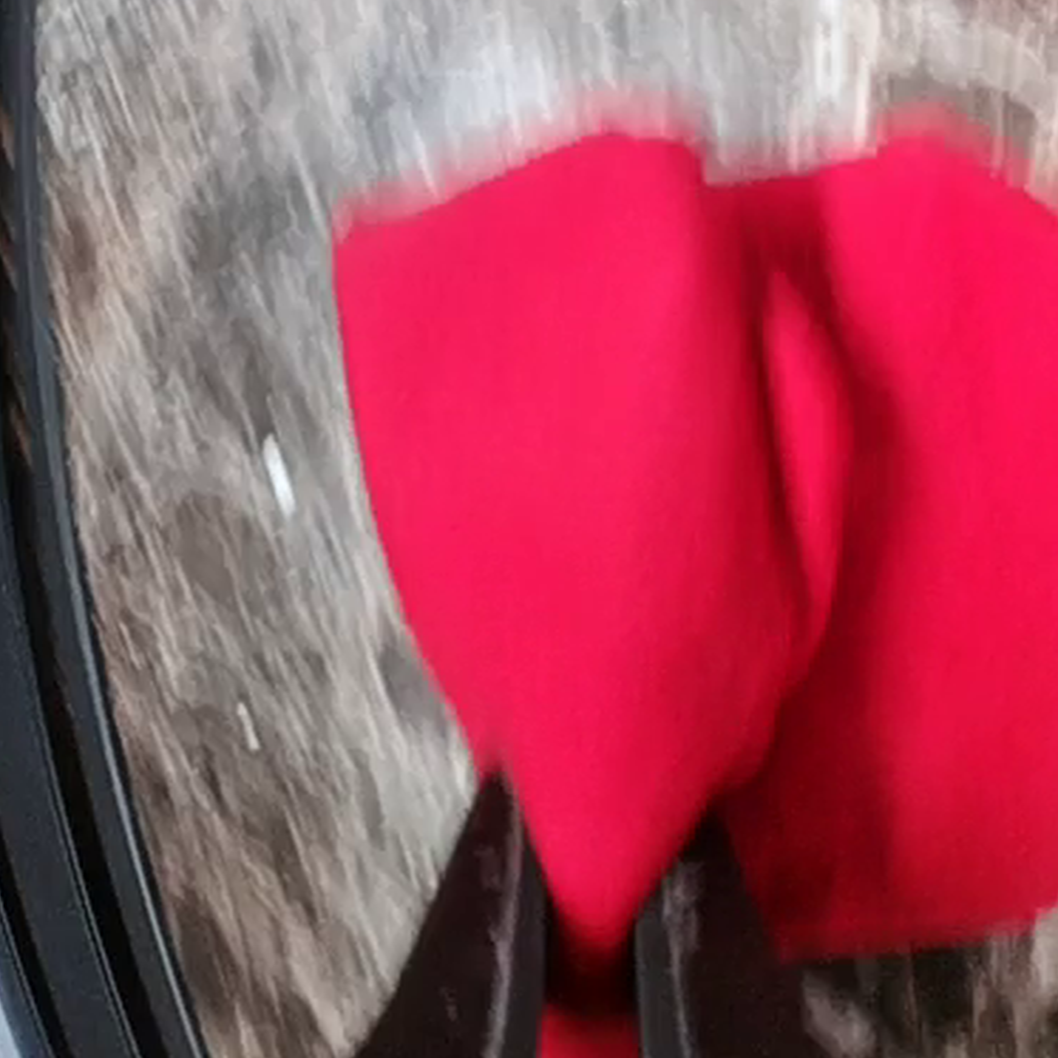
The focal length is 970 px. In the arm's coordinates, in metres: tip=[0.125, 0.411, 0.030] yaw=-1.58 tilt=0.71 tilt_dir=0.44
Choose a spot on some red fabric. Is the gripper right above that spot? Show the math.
Red fabric: at (770, 483)
Going straight down, the gripper lands at: (655, 745)
Gap right in the picture: about 0.016 m
Gap up in the picture: about 0.027 m
Picture right, in the arm's axes = (cos(yaw), sin(yaw)) = (cos(-1.58), sin(-1.58)) = (-0.009, -1.000)
Picture up, in the arm's axes = (-sin(yaw), cos(yaw)) = (1.000, -0.009)
Move = gap right * picture right + gap up * picture up = 0.016 * (-0.009, -1.000) + 0.027 * (1.000, -0.009) = (0.027, -0.016) m
Goal = tip + move = (0.125, 0.411) + (0.027, -0.016) = (0.152, 0.395) m
Distance to move = sqrt(0.027^2 + (-0.016)^2) = 0.031 m
Lined up (within 0.02 m)? 0.031 >= 0.02, so no
